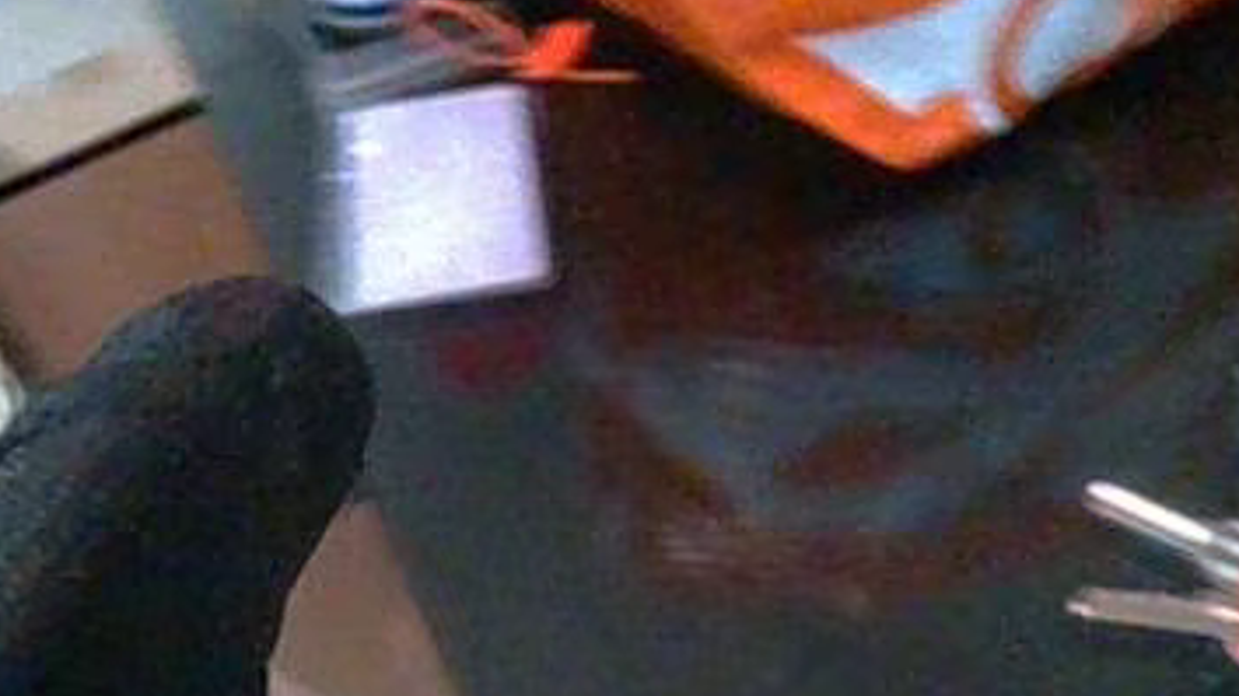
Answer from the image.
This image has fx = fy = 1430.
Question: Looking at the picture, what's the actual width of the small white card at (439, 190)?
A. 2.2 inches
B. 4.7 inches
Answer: A.

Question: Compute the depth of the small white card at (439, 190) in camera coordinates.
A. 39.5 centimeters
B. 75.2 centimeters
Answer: A.

